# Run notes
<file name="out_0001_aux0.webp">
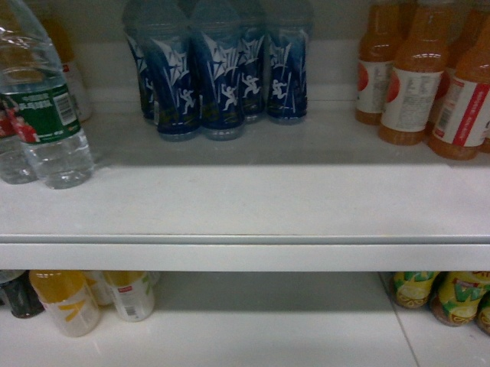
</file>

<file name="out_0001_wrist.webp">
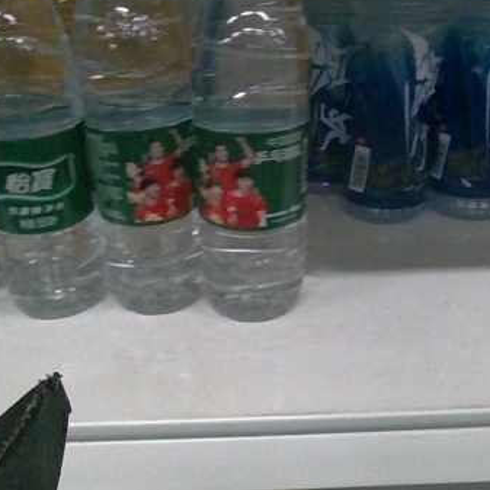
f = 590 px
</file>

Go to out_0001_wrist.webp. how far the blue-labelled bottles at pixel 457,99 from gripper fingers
Roughly 396mm
